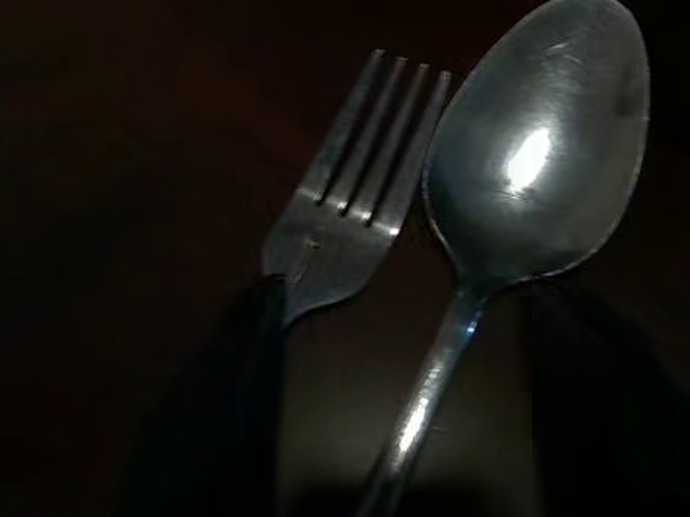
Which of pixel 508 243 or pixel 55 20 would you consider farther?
pixel 55 20

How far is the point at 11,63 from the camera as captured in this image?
0.467 ft

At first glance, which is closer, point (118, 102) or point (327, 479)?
point (327, 479)

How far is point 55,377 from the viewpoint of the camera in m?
0.108

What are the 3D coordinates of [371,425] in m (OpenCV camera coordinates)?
(0.005, 0.029, 0.108)

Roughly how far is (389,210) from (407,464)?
0.044m

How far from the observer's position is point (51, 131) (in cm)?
13.2

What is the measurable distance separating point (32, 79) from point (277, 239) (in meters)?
0.075

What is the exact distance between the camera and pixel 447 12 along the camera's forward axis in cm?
12.3

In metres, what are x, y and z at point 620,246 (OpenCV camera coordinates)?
(0.049, -0.002, 0.108)

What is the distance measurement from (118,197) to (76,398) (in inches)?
1.59

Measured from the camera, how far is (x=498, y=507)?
0.106 m

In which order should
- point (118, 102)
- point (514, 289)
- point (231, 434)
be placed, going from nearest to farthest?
point (231, 434) < point (514, 289) < point (118, 102)

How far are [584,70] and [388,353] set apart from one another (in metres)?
0.062

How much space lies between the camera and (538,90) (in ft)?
0.352

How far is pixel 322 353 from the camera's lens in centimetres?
11.1

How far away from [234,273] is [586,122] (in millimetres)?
70

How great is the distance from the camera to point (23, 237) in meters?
0.121

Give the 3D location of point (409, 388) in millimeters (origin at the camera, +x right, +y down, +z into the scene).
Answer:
(11, 23, 110)

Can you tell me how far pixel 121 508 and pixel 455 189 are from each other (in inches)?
2.82

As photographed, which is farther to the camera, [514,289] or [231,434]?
[514,289]

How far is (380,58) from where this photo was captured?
12.2 centimetres

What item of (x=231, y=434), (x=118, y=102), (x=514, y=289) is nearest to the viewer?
(x=231, y=434)
